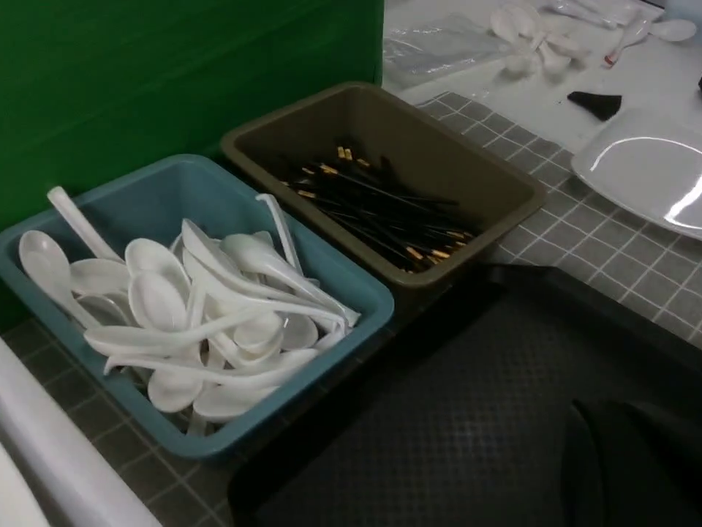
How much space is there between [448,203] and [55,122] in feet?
1.399

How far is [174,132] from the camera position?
68.4 centimetres

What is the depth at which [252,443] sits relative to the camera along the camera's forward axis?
564 mm

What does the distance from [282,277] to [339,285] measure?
60mm

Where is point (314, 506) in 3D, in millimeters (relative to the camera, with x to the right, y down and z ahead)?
(-29, 193, 524)

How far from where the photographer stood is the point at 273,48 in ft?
2.378

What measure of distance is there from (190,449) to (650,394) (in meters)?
0.423

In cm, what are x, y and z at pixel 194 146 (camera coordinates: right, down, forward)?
(-16.8, -12.5, 71.5)

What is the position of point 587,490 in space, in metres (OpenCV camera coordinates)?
(0.036, 0.034, 0.099)

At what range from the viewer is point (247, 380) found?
524 millimetres

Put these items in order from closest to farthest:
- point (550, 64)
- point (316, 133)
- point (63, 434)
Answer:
point (63, 434), point (316, 133), point (550, 64)

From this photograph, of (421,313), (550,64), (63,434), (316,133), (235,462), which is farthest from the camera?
(550,64)

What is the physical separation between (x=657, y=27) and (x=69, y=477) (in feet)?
3.850

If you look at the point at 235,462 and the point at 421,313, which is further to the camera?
the point at 421,313

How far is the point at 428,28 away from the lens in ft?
3.693

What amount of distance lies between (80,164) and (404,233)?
335 millimetres

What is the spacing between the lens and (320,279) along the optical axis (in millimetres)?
629

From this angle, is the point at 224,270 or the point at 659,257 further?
the point at 659,257

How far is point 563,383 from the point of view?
2.041 ft

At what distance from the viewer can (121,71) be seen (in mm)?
602

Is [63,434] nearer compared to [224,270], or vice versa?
[63,434]

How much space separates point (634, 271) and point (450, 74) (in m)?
0.450

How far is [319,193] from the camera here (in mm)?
762
